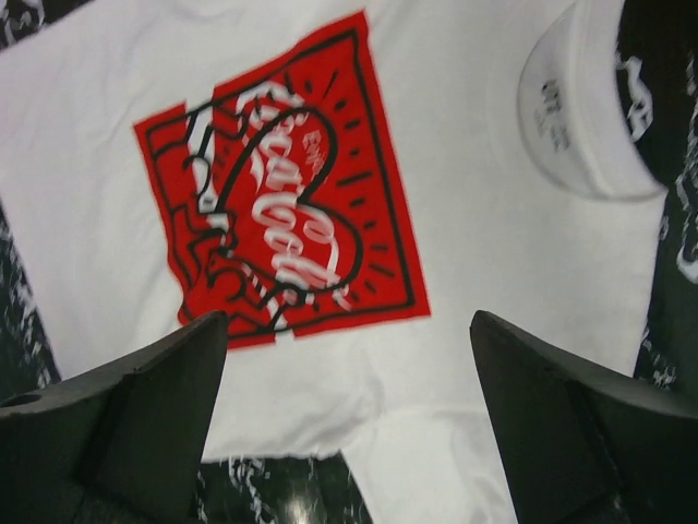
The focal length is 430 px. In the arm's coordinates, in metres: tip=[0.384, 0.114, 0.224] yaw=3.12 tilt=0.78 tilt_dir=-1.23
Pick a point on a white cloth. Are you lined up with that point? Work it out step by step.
White cloth: at (509, 246)
Where the gripper would land if lowered vertically: (437, 252)
Gap right in the picture ≈ 0.055 m
Gap up in the picture ≈ 0.007 m
Picture right, in the arm's axes = (cos(yaw), sin(yaw)) = (cos(3.12), sin(3.12)) = (-1.000, 0.022)
Picture up, in the arm's axes = (-sin(yaw), cos(yaw)) = (-0.022, -1.000)
Move = gap right · picture right + gap up · picture up = 0.055 · (-1.000, 0.022) + 0.007 · (-0.022, -1.000) = (-0.055, -0.006) m
Goal = tip + move = (0.384, 0.114) + (-0.055, -0.006) = (0.329, 0.108) m
Distance to move = √((-0.055)² + (-0.006)²) = 0.055 m
Lined up (within 0.02 m)? 0.055 ≥ 0.02, so no
